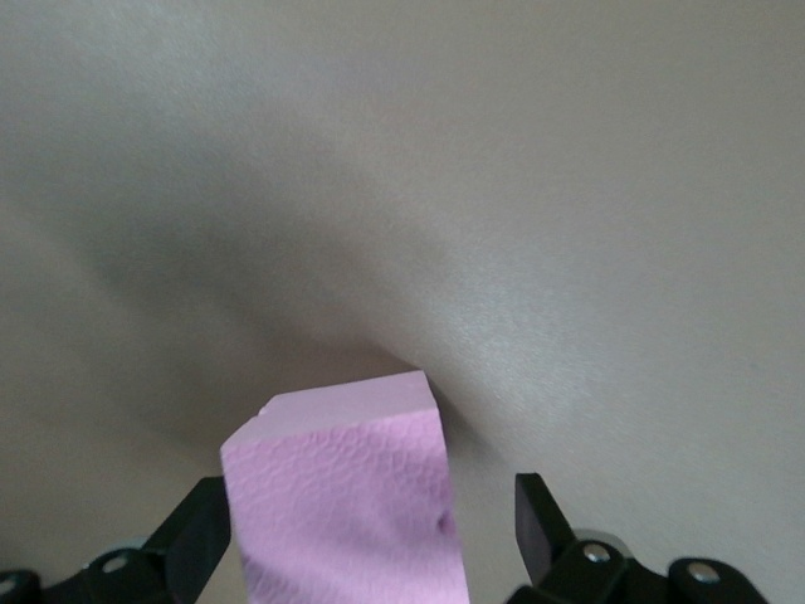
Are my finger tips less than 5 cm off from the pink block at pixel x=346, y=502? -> Yes.
